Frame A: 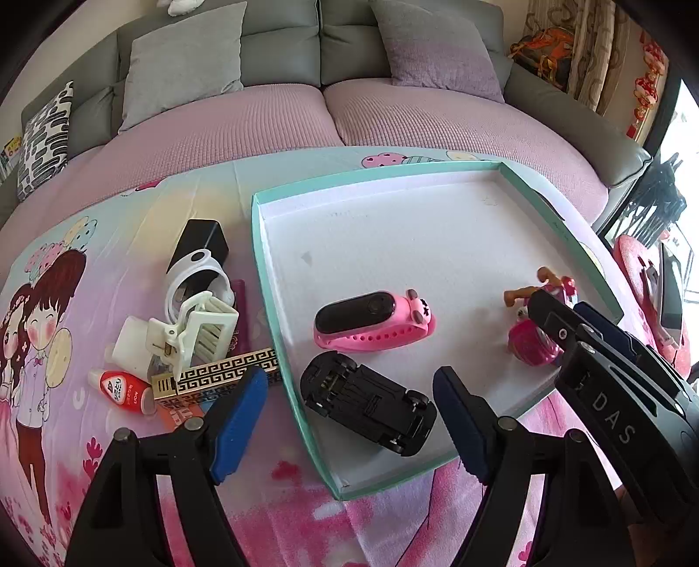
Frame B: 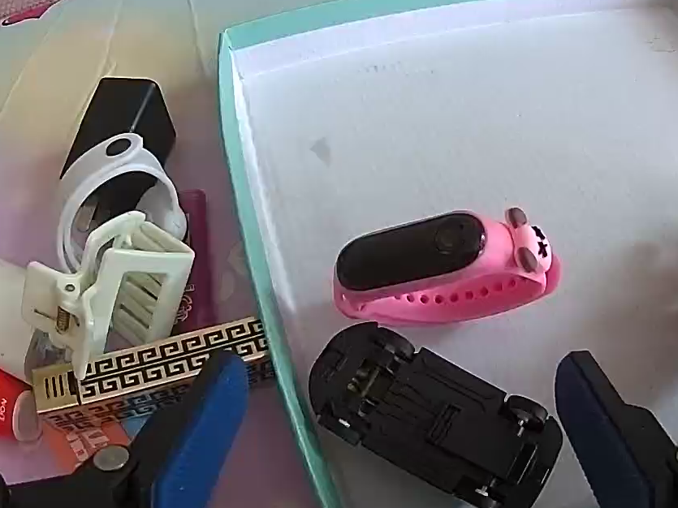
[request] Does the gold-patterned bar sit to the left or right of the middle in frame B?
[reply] left
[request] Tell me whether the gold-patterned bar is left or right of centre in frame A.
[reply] left
